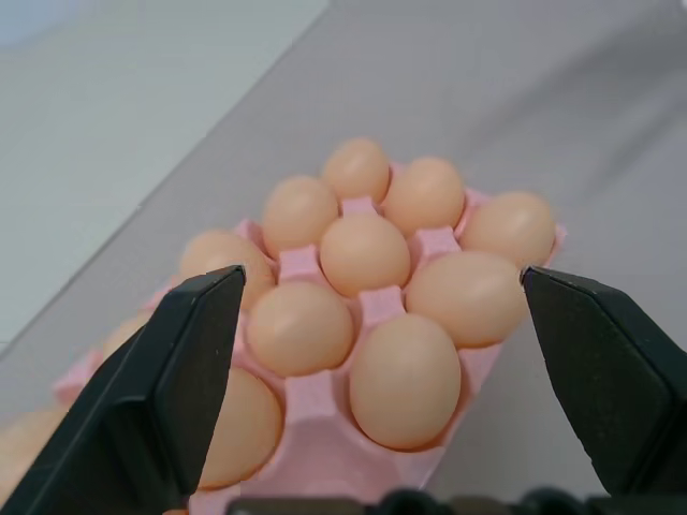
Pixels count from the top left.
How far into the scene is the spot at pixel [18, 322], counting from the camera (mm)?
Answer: 225 mm
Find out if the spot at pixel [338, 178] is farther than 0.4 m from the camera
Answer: No
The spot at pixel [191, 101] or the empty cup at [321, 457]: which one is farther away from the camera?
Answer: The spot at pixel [191, 101]
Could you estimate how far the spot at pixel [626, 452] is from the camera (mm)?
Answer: 67 mm
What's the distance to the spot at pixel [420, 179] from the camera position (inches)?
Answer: 8.1 in
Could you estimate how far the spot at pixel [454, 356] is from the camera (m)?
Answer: 0.143 m
